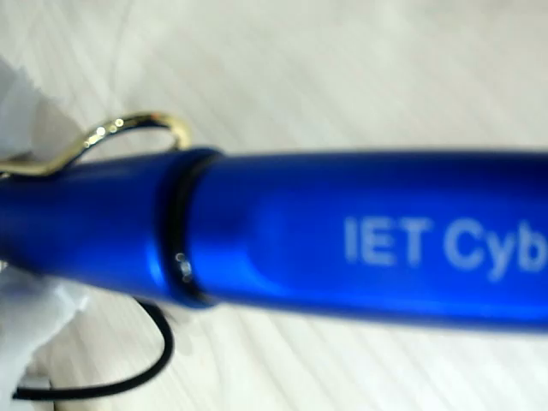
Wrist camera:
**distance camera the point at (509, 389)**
About 2.7 inches

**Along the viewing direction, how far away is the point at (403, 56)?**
About 2.7 inches

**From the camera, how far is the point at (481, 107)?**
About 2.5 inches

